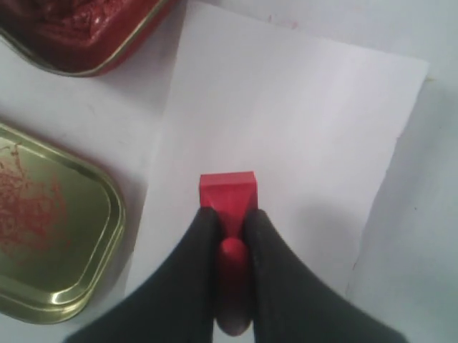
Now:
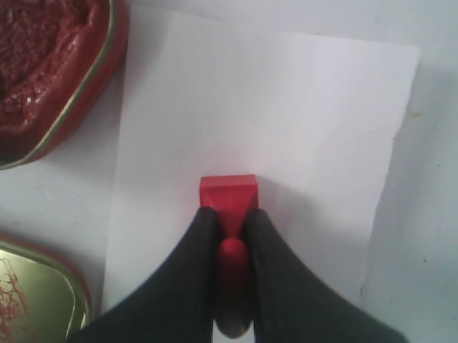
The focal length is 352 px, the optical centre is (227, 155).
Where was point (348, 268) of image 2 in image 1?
[338, 225]
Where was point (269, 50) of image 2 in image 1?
[299, 51]
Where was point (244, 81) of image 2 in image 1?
[277, 72]
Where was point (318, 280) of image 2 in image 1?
on the gripper
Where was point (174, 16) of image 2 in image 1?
[233, 17]
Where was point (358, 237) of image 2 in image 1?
[347, 201]
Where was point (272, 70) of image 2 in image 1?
[299, 66]
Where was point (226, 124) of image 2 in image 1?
[260, 103]
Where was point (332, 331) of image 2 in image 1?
on the gripper
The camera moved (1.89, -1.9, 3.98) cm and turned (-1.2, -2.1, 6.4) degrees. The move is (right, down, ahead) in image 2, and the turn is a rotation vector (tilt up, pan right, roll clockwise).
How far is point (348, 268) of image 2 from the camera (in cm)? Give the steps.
Same point in image 1: (338, 225)
Lens distortion: small
Without the rotation = (338, 225) rotated by (1.2, 2.1, -6.4) degrees = (359, 205)
Shift in y = 205 - 268 = -63 px
Pixels from centre = 205 - 155 = 50 px
Depth = (focal length * move down - pixels from centre * move ahead) / shift = (352 * (-1.9) - 50 * 3.98) / (-63) = (-668.8 - 199) / (-63) = -867.8 / (-63) = 13.8 cm
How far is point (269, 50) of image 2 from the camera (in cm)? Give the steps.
Same point in image 1: (299, 51)
Lens distortion: small
Without the rotation = (299, 51) rotated by (1.2, 2.1, -6.4) degrees = (300, 34)
Shift in x = 300 - 269 = 31 px
Pixels from centre = 300 - 227 = 73 px
Depth = (focal length * move right - pixels from centre * move ahead) / shift = (352 * 1.89 - 73 * 3.98) / 31 = (665.28 - 290.54) / 31 = 374.74 / 31 = 12.1 cm
